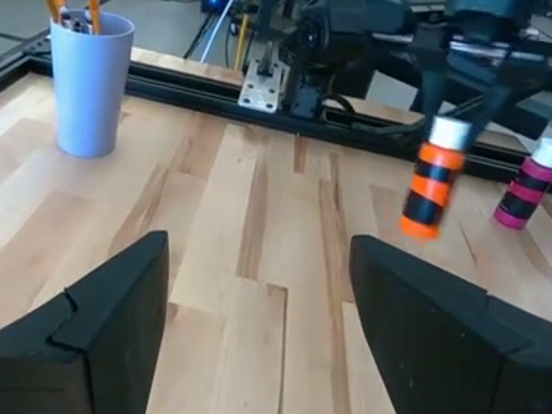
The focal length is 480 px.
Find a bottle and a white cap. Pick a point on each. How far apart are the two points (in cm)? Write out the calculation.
Bottle: pixel (539, 173), depth: about 49.0 cm
White cap: pixel (451, 128), depth: about 37.0 cm
Difference across the image: about 15.6 cm
Depth difference = 49.0 - 37.0 = 12.0 cm
Total distance = sqrt(difference across the image^2 + depth difference^2) = sqrt(15.6^2 + 12.0^2) = 19.7 cm
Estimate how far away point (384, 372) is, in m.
0.09
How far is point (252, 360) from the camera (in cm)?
31.7
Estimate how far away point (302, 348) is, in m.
0.33
